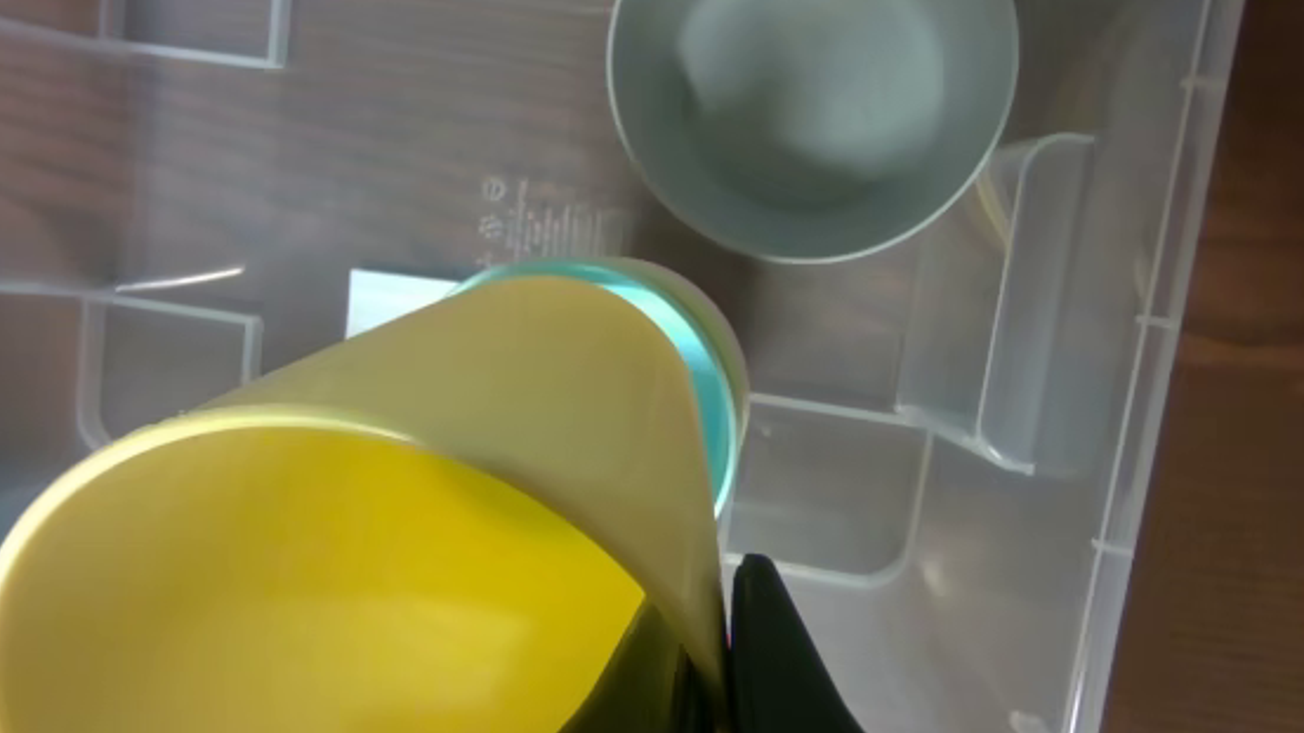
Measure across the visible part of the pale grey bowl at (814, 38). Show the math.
True size ≈ 12.0 cm
Edges: (611, 89), (1012, 89)
Size in pixels = 1012 − 611 = 401 px
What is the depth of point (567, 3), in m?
0.296
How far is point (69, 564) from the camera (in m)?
0.087
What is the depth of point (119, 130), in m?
0.320
